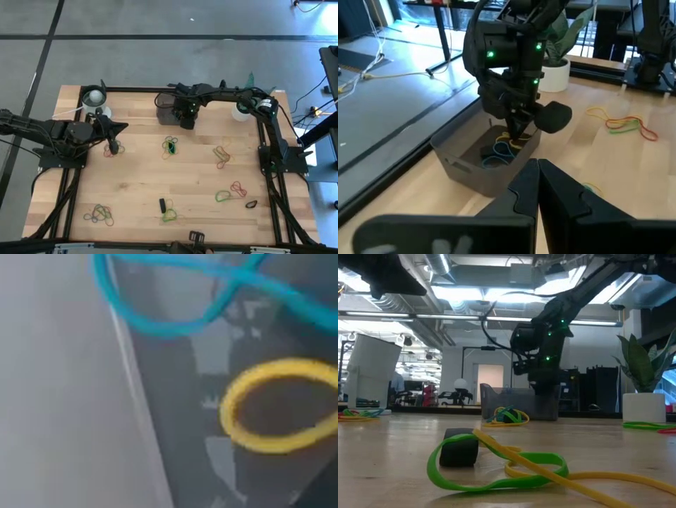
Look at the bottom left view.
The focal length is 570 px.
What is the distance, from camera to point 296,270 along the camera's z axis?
0.107 m

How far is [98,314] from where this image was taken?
0.120 m

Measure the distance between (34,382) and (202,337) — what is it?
36 mm

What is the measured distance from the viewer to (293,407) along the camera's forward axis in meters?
0.112

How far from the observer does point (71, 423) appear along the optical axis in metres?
0.126

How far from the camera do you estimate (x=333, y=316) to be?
10.5cm

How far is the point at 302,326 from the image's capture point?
0.110 m

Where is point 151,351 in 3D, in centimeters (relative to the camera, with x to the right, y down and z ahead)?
(-0.3, -0.6, 11.9)

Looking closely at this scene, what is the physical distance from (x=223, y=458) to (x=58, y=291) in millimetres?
46

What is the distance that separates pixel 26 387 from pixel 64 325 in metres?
0.015

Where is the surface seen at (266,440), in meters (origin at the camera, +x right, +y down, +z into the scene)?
(0.020, 0.012, 0.115)

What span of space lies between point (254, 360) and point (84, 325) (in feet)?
0.114

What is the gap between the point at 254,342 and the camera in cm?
11.2

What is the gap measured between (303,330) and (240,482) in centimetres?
3.4

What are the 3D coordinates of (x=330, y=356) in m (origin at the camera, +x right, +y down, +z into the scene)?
(0.032, -0.005, 0.109)

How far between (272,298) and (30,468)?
0.203ft

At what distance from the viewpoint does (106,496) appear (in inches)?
4.99

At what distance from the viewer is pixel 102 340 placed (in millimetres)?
121
